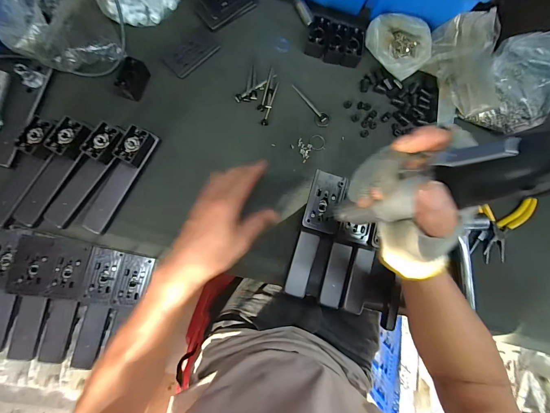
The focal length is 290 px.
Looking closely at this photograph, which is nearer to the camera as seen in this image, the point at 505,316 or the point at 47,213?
the point at 47,213

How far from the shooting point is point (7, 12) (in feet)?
1.329

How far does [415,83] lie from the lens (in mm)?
492

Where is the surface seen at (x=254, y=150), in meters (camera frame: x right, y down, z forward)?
(-0.033, -0.089, 0.464)

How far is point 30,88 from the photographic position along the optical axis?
0.435 m

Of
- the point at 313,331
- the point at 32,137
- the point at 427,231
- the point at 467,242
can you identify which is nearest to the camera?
the point at 427,231

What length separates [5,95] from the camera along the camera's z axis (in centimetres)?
42.8

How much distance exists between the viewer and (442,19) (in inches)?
18.17

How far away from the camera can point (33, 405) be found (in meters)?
0.481

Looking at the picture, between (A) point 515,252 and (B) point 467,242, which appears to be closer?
(B) point 467,242

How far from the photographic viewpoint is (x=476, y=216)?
18.44 inches

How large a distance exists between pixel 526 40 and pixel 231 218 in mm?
478

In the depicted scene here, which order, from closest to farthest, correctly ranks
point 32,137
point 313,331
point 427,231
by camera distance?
1. point 427,231
2. point 32,137
3. point 313,331

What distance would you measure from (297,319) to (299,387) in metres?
0.131

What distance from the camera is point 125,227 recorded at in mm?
437

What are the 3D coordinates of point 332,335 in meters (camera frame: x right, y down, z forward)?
(0.106, 0.237, 0.531)

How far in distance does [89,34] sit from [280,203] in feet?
1.365

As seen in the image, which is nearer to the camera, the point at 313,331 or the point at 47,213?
the point at 47,213

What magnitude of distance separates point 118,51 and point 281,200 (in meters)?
0.353

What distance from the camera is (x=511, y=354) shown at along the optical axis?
0.604 meters

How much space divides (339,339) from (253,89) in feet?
1.527

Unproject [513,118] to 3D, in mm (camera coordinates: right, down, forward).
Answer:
(383, -141, 463)

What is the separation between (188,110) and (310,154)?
208 mm
